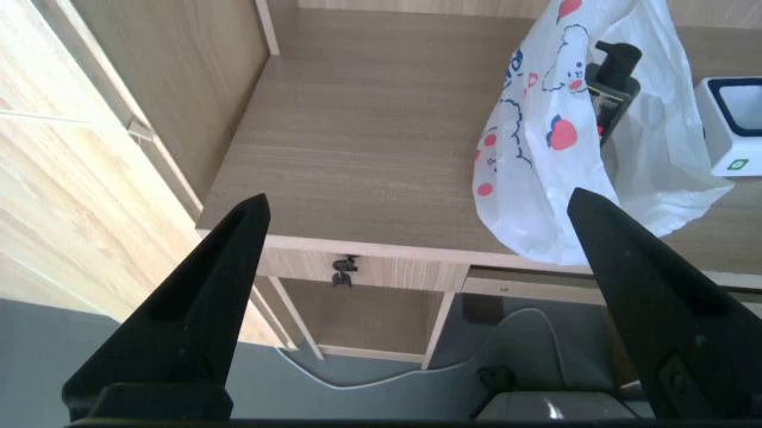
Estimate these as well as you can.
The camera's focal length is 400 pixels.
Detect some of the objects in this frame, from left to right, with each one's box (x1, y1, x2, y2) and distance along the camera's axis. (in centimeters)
1. white plastic bag: [473, 0, 732, 264], 36.2 cm
2. black pump bottle: [586, 40, 642, 145], 42.9 cm
3. white electronic device: [695, 77, 762, 176], 47.1 cm

